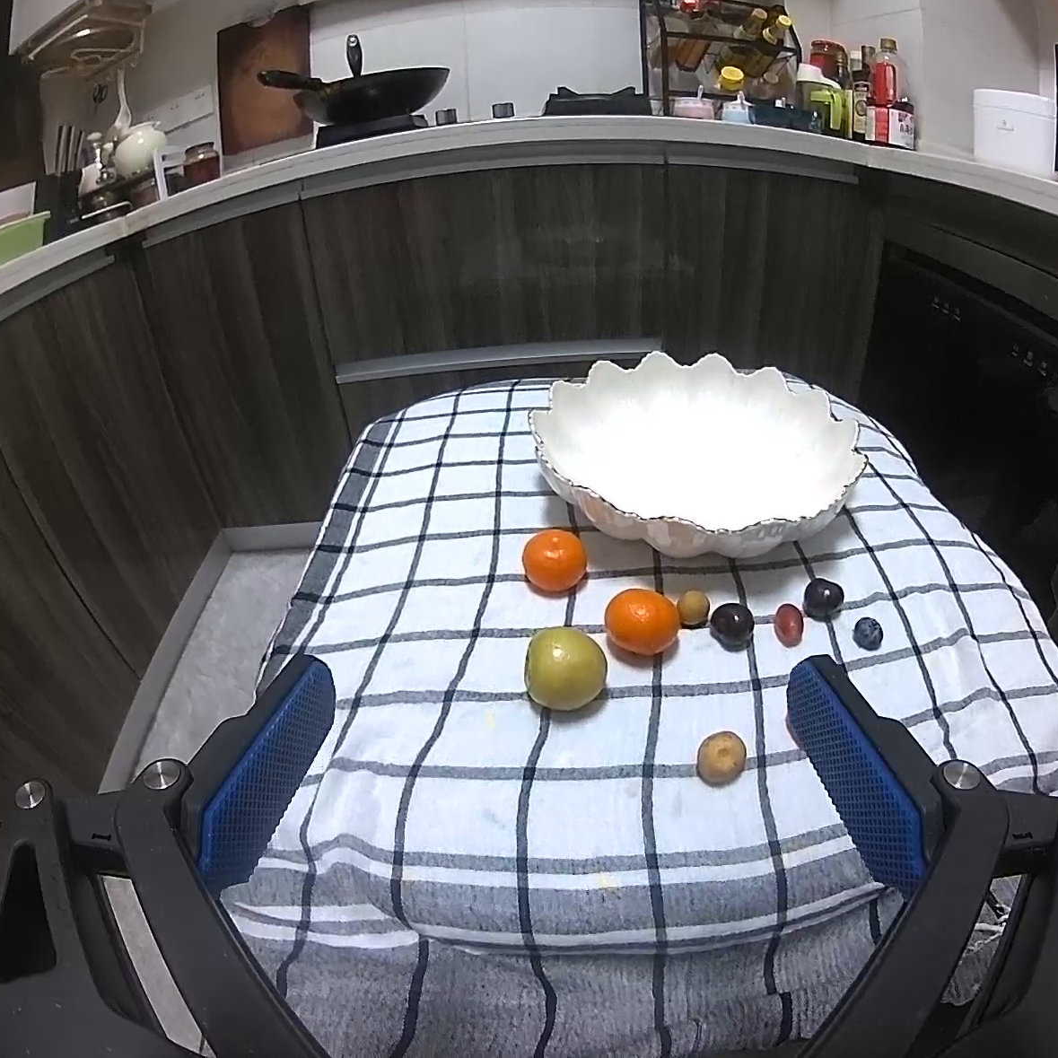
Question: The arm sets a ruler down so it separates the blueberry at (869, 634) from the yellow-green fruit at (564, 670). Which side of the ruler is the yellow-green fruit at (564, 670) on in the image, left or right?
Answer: left

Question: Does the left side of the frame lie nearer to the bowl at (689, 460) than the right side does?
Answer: no

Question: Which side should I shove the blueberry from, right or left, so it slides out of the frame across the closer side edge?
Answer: left

